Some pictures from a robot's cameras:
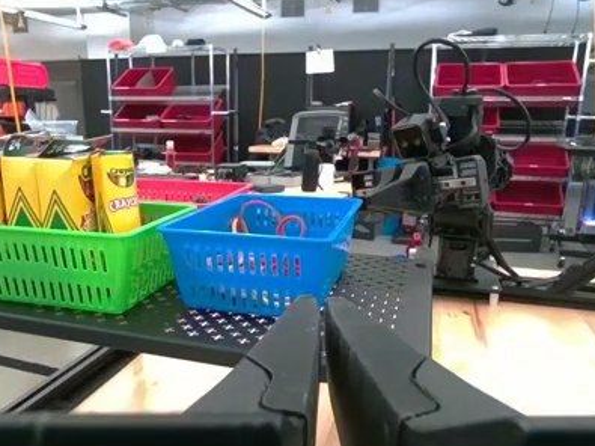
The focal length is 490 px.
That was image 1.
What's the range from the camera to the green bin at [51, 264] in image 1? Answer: about 30.2 cm
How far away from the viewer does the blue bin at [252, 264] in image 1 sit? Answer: about 29.4 cm
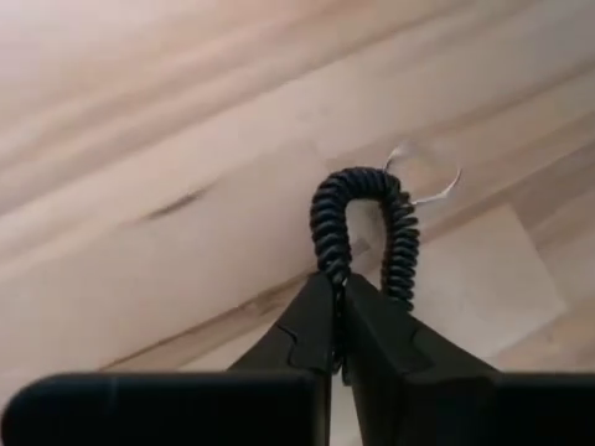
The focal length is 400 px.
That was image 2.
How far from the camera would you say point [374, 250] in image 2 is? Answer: about 13.1 cm
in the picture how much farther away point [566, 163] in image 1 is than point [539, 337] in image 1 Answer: about 328.1 cm
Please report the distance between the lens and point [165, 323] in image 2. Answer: about 12.3 cm
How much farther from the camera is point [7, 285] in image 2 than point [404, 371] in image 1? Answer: 5.3 cm
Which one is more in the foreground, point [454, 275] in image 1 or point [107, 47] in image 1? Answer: point [454, 275] in image 1
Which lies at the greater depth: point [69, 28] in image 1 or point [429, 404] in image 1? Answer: point [69, 28] in image 1
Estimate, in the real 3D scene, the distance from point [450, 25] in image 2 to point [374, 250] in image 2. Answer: about 8.8 cm
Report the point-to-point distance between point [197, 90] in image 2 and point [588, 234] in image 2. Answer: about 14.3 cm
